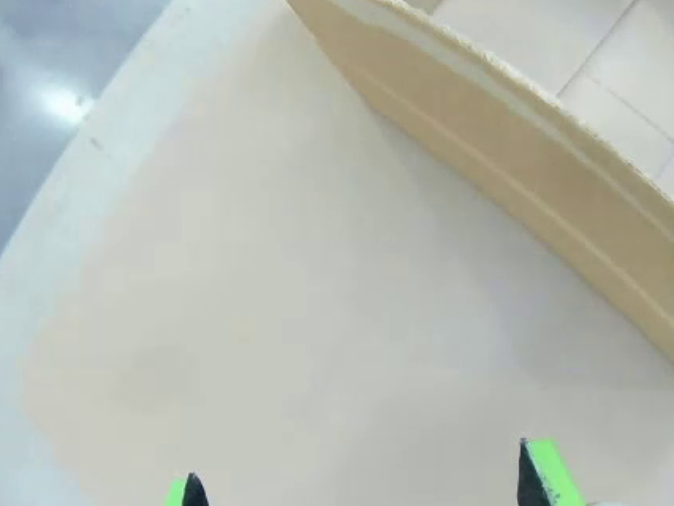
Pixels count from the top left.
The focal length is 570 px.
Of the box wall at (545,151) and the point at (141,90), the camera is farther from the point at (141,90).
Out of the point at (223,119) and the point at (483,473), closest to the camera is the point at (483,473).
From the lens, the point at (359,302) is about 43.9 centimeters away.
